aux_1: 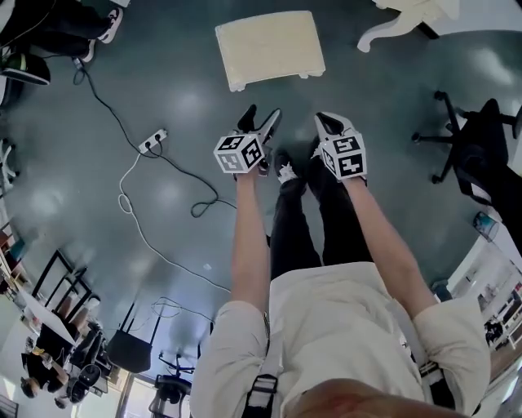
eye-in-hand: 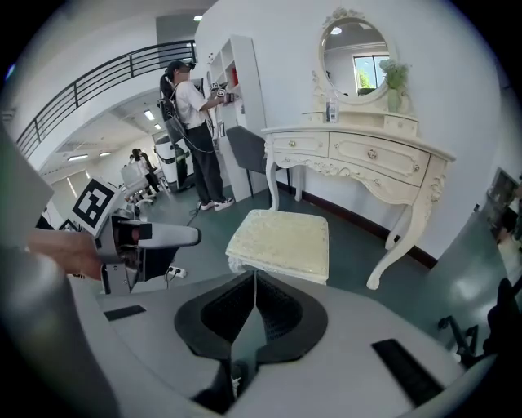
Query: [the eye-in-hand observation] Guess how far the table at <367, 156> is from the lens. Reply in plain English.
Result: 35.7 centimeters from the camera.
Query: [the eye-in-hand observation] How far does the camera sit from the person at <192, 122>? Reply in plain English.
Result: It's 93.8 centimeters away.
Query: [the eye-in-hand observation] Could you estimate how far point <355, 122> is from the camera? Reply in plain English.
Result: 52.6 centimeters, roughly.
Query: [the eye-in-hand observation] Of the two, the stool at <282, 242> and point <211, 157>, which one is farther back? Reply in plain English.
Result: Probably point <211, 157>.
